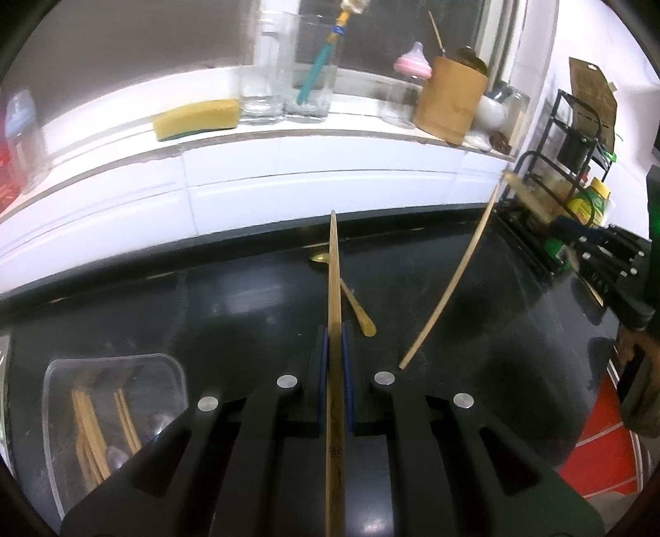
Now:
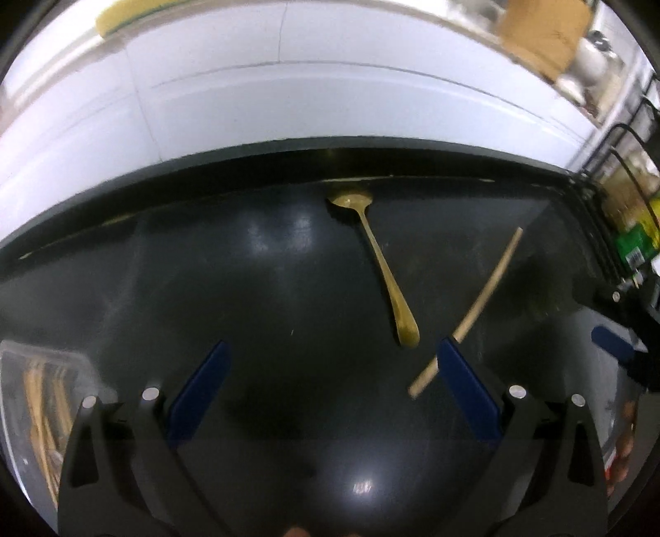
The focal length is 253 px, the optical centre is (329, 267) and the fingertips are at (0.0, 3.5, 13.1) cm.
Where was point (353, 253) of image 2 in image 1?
[328, 288]
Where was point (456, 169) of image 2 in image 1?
[393, 227]
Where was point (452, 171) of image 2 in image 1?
[390, 228]
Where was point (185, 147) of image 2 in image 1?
[214, 227]
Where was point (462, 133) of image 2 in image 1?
[393, 200]
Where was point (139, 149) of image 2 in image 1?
[182, 226]
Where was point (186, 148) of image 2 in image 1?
[215, 227]
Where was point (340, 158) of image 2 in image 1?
[313, 231]
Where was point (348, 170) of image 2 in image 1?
[319, 238]
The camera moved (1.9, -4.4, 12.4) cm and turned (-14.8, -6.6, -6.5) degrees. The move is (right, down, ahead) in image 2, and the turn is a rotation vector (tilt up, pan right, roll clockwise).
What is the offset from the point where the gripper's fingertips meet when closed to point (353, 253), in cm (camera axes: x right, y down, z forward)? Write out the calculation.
Same point in image 1: (328, 288)
Lens distortion: small
With the camera's turn undone = (328, 288) rotated by (14.8, 6.6, 6.5) degrees = (359, 224)
Shift in y = 224 - 253 = -29 px
Pixels from centre = 224 - 267 = -43 px
Depth = (focal length * move down - pixels from centre * move ahead) / shift = (253 * (-4.4) - (-43) * 12.4) / (-29) = (-1113.2 - (-533.2)) / (-29) = -580 / (-29) = 20.0 cm
Right of the camera = (x - centre x) * depth / focal length = (353 - 329) * 20.0 / 253 = 1.9 cm
Down from the camera = (y - centre y) * depth / focal length = (253 - 267) * 20.0 / 253 = -1.1 cm
Offset = (right, down, depth) - fingertips = (1.9, -1.1, 20.0) - (0.0, 3.5, 13.1) = (1.9, -4.6, 6.9) cm
Between the fingers? no
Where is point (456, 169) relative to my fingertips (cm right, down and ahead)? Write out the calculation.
Same point in image 1: (393, 227)
Lens distortion: too large to triangulate
Depth ≈ 25.6 cm
Right of the camera ≈ 14.9 cm
Down from the camera ≈ -11.5 cm
Offset = (right, down, depth) - fingertips = (14.9, -11.5, 25.6) - (0.0, 3.5, 13.1) = (14.9, -15.0, 12.5) cm
Between the fingers? no
